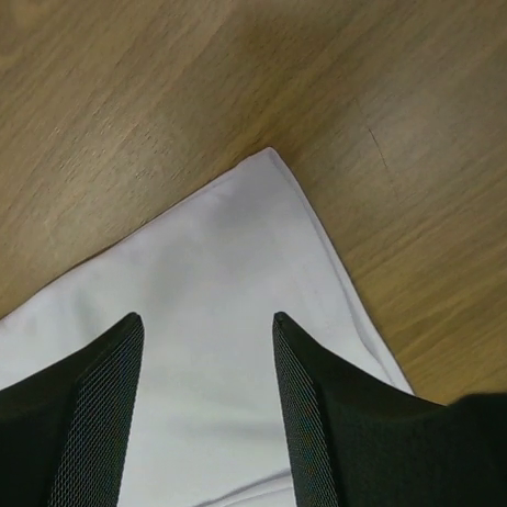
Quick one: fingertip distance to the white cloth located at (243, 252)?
about 52mm
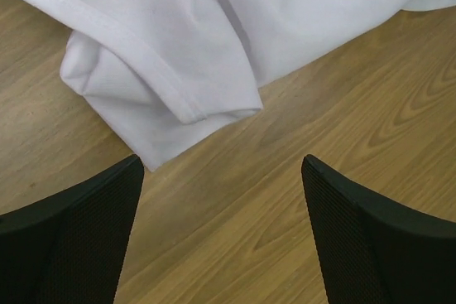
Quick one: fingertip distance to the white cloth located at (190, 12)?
about 80mm
